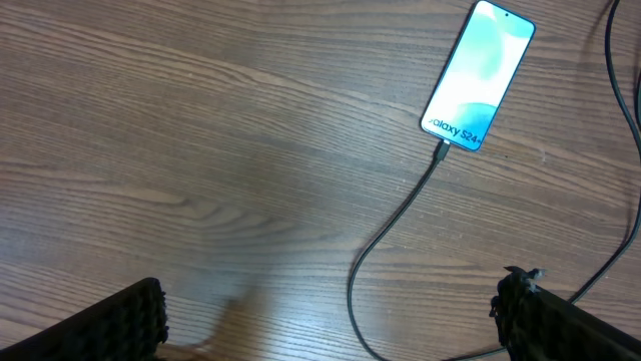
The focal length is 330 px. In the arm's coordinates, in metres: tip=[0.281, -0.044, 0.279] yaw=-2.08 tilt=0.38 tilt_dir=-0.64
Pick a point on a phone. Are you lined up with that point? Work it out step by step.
Phone: pixel (495, 39)
Where the gripper would land: (307, 189)
Offset right in the picture ≈ 0.209 m
Offset up in the picture ≈ 0.172 m
Picture right, in the arm's axes = (cos(yaw), sin(yaw)) = (cos(-2.08), sin(-2.08)) = (-0.487, -0.873)
Picture up, in the arm's axes = (-sin(yaw), cos(yaw)) = (0.873, -0.487)
Move = offset right × picture right + offset up × picture up = 0.209 × (-0.487, -0.873) + 0.172 × (0.873, -0.487) = (0.048, -0.266) m
New position = tip + move = (0.281, -0.044) + (0.048, -0.266) = (0.329, -0.310) m
Length of the move = √(0.048² + (-0.266)²) = 0.270 m
Lined up (within 0.02 m)? 0.270 ≥ 0.02, so no
